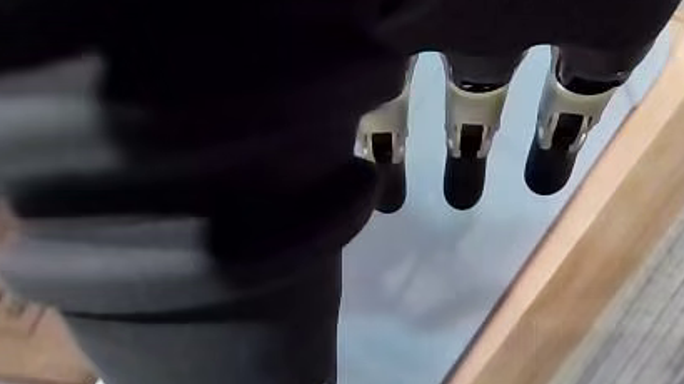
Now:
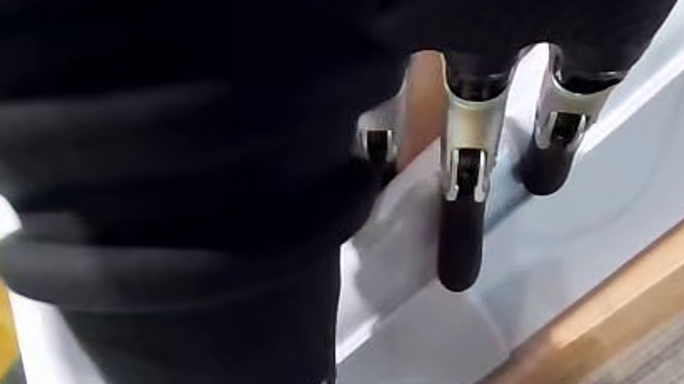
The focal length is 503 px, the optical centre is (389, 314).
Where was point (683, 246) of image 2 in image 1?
[548, 260]
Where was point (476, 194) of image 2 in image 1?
moved
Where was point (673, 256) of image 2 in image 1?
[543, 271]
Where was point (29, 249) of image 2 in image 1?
on the gripper
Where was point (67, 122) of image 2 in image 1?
on the gripper
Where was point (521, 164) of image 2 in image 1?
on the gripper
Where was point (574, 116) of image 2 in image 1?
on the gripper
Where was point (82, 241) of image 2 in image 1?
on the gripper
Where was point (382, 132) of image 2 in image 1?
on the gripper
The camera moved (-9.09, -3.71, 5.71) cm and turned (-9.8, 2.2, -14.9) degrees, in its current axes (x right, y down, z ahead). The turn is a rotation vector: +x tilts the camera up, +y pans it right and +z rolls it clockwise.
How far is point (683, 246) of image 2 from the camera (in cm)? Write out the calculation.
Same point in image 1: (548, 260)
Lens distortion: small
With the camera's turn undone = (548, 260) rotated by (9.8, -2.2, 14.9) degrees = (551, 214)
Shift in x = 551 − 683 = -132 px
Pixels from centre = 551 − 389 = 162 px
Depth = (focal length × move right − pixels from centre × move ahead) / shift = (503 × (-9.09) − 162 × 5.71) / (-132) = (-4572.27 − 925.02) / (-132) = -5497.29 / (-132) = 41.6 cm
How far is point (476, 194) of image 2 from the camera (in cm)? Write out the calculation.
Same point in image 1: it moved, so can't triangulate
Depth ≈ 13.1 cm
